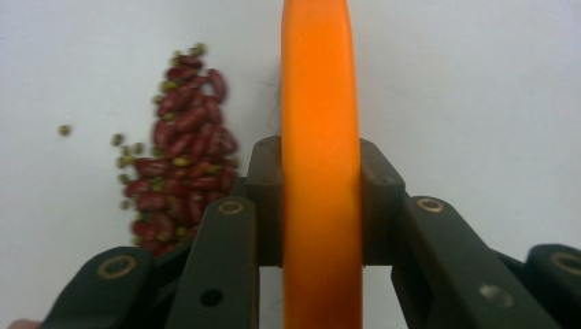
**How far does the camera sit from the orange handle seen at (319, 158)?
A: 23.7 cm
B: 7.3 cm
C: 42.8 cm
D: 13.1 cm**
B

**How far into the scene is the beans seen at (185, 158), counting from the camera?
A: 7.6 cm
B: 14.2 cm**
B

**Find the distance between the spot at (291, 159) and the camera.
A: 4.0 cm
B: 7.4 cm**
B

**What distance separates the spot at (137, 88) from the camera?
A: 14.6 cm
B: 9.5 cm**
A

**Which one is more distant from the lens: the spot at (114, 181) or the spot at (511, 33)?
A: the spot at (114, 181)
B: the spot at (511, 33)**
B

